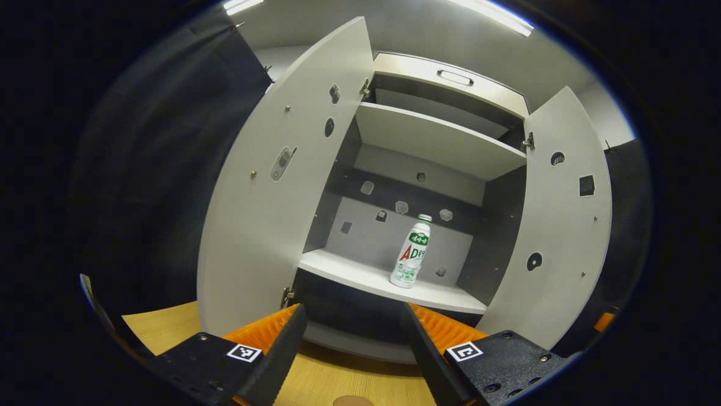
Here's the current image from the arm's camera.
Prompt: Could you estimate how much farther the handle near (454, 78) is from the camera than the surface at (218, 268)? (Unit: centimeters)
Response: Measured from the camera, the handle near (454, 78) sits behind the surface at (218, 268) by 24.3 cm.

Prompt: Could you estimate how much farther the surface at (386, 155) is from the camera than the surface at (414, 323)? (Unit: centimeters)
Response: Measured from the camera, the surface at (386, 155) sits behind the surface at (414, 323) by 55.7 cm.

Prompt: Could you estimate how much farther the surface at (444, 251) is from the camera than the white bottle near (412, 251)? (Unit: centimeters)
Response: Measured from the camera, the surface at (444, 251) sits behind the white bottle near (412, 251) by 16.8 cm.

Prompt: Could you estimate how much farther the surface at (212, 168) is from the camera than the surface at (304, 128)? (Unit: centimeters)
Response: Measured from the camera, the surface at (212, 168) sits behind the surface at (304, 128) by 39.7 cm.

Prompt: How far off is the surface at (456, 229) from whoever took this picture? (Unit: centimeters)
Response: From the lens, the surface at (456, 229) is about 58.3 cm away.

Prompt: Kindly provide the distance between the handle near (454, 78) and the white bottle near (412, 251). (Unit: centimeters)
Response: The direct distance between the handle near (454, 78) and the white bottle near (412, 251) works out to 54.6 cm.

